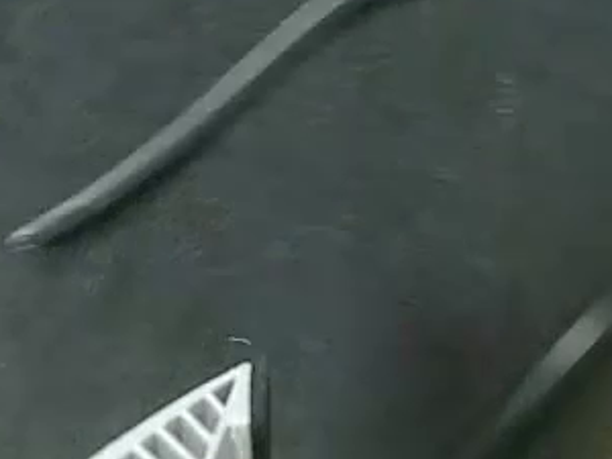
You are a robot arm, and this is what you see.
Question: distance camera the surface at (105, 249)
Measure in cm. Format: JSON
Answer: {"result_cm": 17.9}

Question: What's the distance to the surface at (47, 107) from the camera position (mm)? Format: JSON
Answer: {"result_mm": 181}

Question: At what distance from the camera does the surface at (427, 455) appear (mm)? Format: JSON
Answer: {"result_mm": 179}

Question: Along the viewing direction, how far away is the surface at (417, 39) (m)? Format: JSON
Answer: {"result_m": 0.188}

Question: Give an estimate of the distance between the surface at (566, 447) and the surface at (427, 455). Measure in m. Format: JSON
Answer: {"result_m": 0.028}

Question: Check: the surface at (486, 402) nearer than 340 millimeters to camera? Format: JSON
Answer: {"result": true}

